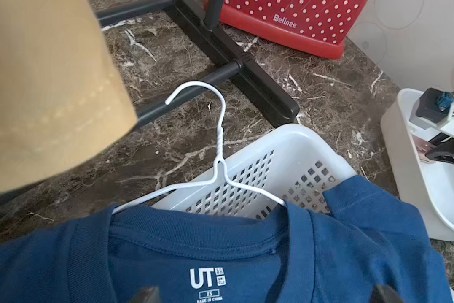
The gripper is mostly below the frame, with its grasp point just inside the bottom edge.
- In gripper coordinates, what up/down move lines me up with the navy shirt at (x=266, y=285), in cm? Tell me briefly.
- It's 8 cm down.
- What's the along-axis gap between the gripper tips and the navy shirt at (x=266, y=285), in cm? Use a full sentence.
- Measured along the approach axis, the fingertips are short of the navy shirt at (x=266, y=285) by 7 cm.
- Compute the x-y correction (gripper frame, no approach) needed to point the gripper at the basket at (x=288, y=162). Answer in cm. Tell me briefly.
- You'd move 3 cm right and 8 cm down.
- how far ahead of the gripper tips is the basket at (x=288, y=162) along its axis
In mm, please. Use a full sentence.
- The forward distance from the fingertips along the approach axis to the basket at (x=288, y=162) is 223 mm.
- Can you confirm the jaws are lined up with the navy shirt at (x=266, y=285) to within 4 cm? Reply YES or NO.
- NO
